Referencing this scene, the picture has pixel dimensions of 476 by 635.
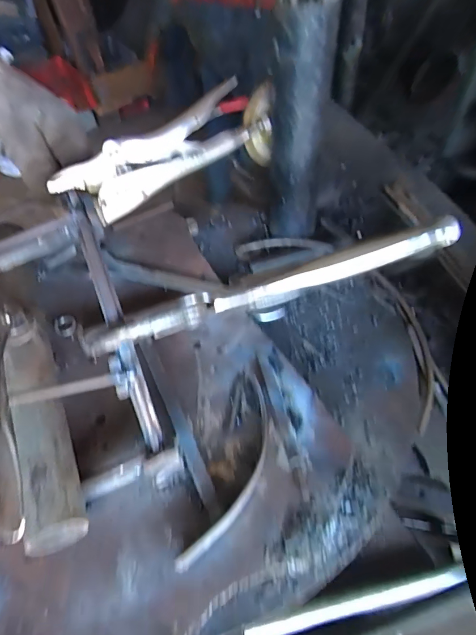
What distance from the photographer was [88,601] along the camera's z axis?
22.4cm

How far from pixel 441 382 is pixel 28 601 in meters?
0.331

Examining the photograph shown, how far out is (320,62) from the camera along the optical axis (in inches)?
12.12

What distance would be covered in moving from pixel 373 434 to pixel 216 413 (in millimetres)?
121

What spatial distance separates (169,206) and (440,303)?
317 mm

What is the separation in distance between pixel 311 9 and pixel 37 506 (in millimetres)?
366

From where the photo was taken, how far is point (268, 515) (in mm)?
253

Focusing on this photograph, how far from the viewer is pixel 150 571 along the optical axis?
0.234 metres

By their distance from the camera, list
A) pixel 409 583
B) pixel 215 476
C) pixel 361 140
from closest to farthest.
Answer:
pixel 215 476
pixel 361 140
pixel 409 583

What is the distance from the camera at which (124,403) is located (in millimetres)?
307

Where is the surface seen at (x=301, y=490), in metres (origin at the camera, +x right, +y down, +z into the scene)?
(0.042, 0.113, 0.258)

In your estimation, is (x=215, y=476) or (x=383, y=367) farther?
(x=383, y=367)

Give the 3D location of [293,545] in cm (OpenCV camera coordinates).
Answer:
(3.4, 13.8, 23.8)

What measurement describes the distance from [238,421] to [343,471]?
0.081 metres

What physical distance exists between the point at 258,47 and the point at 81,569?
4.301 ft

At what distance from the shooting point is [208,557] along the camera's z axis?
236mm

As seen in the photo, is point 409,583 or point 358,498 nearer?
point 358,498

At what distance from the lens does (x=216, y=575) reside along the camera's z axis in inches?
9.10

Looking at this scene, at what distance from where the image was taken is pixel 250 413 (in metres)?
0.294

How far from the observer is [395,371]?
1.102ft

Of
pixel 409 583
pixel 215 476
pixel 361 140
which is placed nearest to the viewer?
pixel 215 476

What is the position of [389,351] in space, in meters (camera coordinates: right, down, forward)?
(0.134, 0.030, 0.347)

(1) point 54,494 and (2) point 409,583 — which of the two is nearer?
(1) point 54,494
